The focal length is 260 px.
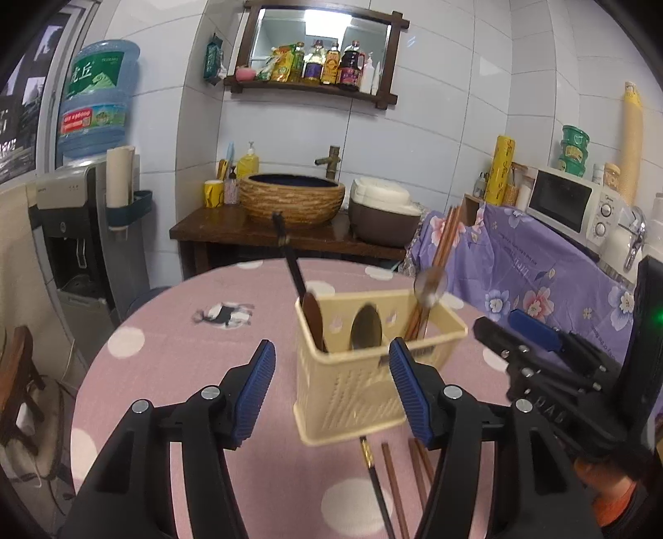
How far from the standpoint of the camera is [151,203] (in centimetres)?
65.3

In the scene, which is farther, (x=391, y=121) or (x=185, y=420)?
(x=391, y=121)

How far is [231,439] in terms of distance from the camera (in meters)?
0.064

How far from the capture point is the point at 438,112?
99.2cm

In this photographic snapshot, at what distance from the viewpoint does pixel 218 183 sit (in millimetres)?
930

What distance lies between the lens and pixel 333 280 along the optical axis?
563 millimetres

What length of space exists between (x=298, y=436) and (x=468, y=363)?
1.011ft

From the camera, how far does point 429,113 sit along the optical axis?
99.5cm

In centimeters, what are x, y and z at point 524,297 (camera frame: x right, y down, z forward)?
(71.1, 7.1, 74.4)

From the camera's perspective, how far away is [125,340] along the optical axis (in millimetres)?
294

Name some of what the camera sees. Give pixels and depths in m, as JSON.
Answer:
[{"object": "dark wooden spoon", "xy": [313, 321], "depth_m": 0.197}, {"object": "pink dotted table", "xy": [174, 373], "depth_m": 0.277}, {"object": "cream plastic basket", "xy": [352, 386], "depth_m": 0.184}]

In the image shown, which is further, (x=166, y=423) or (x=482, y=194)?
(x=482, y=194)

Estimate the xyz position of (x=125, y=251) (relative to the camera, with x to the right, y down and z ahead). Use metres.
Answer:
(-0.709, -0.090, 0.656)

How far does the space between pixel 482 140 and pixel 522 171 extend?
0.307m

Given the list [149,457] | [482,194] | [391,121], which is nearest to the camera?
[149,457]

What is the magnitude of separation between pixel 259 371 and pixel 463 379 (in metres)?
0.368

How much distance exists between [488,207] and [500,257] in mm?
267

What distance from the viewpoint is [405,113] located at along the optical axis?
39.19 inches
